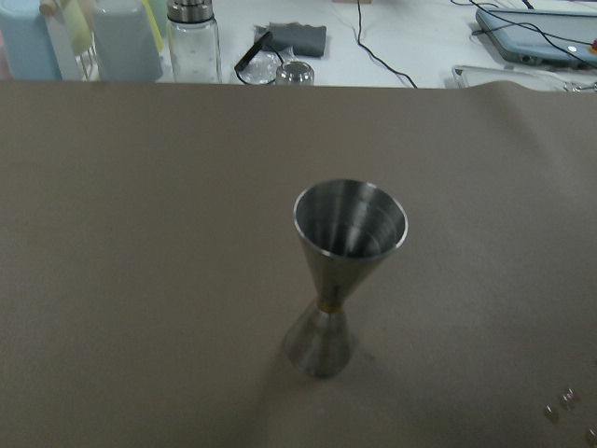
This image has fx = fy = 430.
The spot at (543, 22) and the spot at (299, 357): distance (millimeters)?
958 mm

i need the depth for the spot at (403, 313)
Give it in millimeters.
286 mm

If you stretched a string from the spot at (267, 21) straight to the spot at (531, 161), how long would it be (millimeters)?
658 mm

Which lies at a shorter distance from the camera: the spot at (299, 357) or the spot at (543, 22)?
the spot at (299, 357)

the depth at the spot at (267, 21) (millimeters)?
888 mm

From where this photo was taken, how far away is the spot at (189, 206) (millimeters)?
342 mm

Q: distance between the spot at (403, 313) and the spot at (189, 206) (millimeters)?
180 mm

